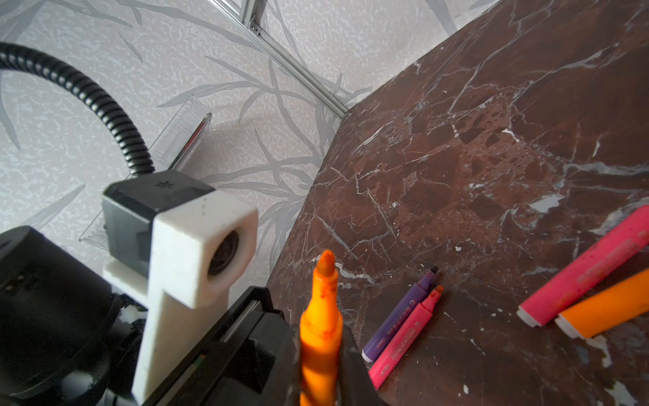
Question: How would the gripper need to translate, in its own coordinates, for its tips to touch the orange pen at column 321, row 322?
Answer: Right: 3 millimeters, then up: 24 millimeters, then back: 13 millimeters.

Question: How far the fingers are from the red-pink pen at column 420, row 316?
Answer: Around 174 millimeters.

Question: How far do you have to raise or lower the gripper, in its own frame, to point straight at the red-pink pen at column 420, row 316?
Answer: Down: 105 millimeters.

